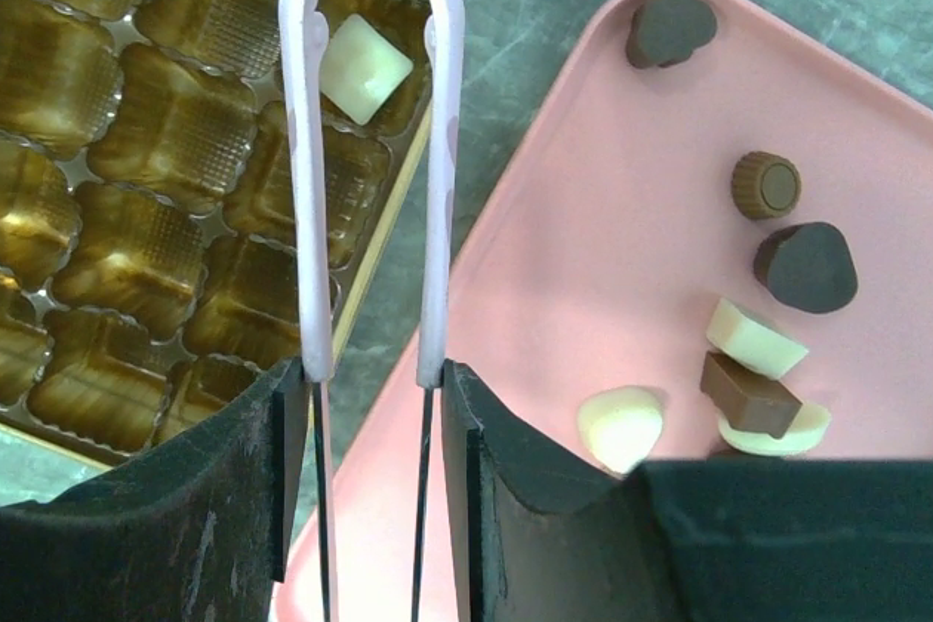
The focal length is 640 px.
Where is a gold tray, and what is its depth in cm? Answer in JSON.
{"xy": [30, 231], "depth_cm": 23.9}
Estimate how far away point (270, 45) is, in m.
0.224
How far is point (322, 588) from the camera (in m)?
0.267
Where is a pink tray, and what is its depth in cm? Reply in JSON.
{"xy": [609, 246], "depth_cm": 24.5}
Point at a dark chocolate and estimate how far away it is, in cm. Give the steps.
Position in the image: (674, 17)
Edges: (644, 2), (687, 57)
Size in pixels = √((687 - 644)² + (57 - 2)²) = 70 px
Real size ≈ 2.3 cm
Depth = focal length × real size / size in pixels = 640 × 2.3 / 70 = 21.0 cm
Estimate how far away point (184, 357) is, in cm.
23.3
